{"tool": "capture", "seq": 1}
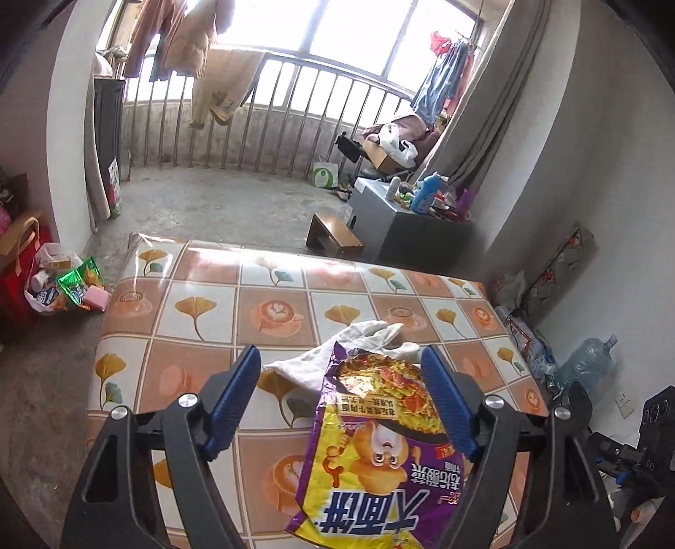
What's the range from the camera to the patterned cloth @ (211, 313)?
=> 298 mm
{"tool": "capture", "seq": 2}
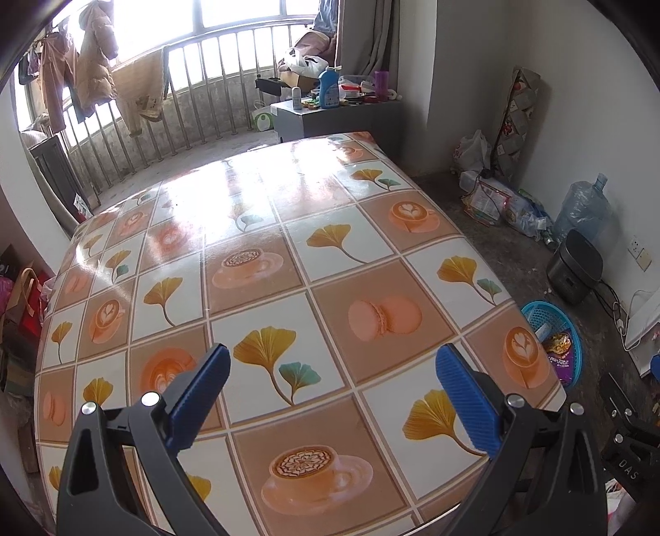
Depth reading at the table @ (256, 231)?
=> 287 mm
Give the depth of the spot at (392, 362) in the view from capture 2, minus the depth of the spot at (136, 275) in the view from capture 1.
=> -113 mm
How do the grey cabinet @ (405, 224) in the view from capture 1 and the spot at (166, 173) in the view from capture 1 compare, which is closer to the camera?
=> the grey cabinet @ (405, 224) in the view from capture 1
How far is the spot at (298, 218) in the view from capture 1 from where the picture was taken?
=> 1588 mm
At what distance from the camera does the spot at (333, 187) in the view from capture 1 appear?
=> 2149 mm
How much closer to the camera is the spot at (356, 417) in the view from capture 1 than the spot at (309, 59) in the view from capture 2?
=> 895 mm
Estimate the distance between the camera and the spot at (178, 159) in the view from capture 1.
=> 1748 mm
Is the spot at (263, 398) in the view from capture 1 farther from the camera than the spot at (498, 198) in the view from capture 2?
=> no
